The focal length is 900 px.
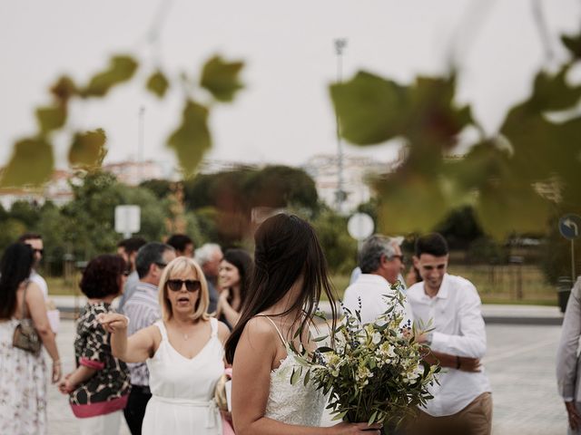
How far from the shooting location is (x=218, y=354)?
14.3ft

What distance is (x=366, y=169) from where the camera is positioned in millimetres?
811

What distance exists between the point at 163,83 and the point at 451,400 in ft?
11.6

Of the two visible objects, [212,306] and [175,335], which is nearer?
[175,335]

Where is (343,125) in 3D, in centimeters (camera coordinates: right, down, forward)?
(5, -8, 82)

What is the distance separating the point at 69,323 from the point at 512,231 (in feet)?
63.6

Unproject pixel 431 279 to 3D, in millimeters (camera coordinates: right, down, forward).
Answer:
(716, 316, 4555)

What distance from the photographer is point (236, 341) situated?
2.72 m

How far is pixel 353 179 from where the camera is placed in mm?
841

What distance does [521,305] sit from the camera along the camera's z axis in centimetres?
2336

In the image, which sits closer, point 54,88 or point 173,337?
point 54,88

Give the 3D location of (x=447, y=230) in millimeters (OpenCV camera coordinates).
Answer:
(164, 14, 939)

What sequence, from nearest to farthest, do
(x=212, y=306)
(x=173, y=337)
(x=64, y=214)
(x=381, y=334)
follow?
(x=381, y=334)
(x=173, y=337)
(x=212, y=306)
(x=64, y=214)

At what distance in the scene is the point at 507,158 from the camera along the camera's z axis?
0.81 meters

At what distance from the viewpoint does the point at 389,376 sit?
8.63 feet

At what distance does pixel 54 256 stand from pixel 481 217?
1501 inches

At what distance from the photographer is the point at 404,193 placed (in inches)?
32.5

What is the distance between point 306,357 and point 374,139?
72.7 inches

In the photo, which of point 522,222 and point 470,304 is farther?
point 470,304

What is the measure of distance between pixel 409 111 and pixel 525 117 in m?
0.10

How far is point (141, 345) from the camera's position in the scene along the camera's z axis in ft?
14.1

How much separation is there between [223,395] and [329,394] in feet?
4.82

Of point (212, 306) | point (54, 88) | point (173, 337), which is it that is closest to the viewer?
point (54, 88)
